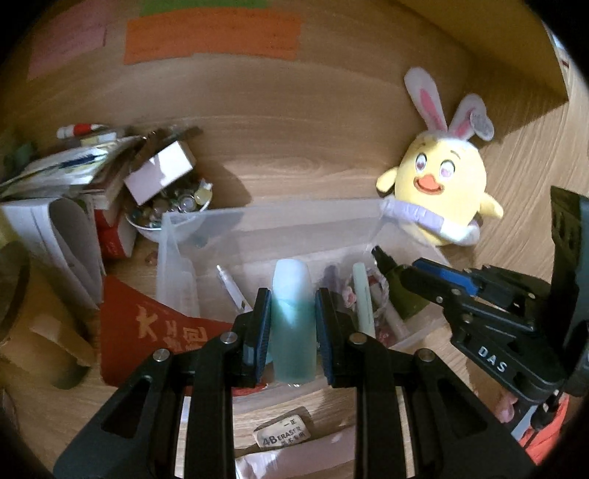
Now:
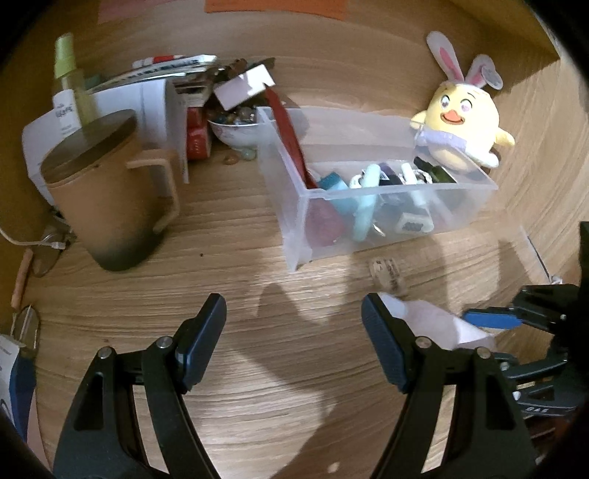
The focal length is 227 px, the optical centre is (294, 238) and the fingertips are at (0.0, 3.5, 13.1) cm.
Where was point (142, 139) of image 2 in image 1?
[49, 265]
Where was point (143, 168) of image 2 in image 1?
[43, 337]
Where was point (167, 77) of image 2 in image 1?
[57, 190]
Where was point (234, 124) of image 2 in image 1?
[147, 226]
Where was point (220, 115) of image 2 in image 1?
[136, 210]
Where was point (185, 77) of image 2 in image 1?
[81, 181]
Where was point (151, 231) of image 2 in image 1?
[76, 365]
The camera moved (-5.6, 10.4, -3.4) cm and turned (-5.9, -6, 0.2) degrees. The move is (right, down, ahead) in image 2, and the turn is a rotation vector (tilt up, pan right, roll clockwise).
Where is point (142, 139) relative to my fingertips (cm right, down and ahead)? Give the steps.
Match in image 1: (49, 265)
Lens distortion: too large to triangulate
Depth by eye ≈ 16.4 cm
Right of the camera ≈ -14.4 cm
Down from the camera ≈ -9.3 cm
From the fingertips = (right, down, depth) - fingertips = (-14.4, -9.3, 16.4) - (0.0, 3.5, 13.1) = (-14.4, -12.8, 3.3) cm
Between the fingers? no
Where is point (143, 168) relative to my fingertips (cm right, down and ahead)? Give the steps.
Match in image 1: (43, 337)
Lens distortion: too large to triangulate
Depth by eye ≈ 13.2 cm
Right of the camera ≈ -10.9 cm
Down from the camera ≈ -5.1 cm
From the fingertips = (right, down, depth) - fingertips = (-10.9, -5.1, 13.2) - (0.0, 3.5, 13.1) = (-10.9, -8.6, 0.1) cm
Between the fingers? no
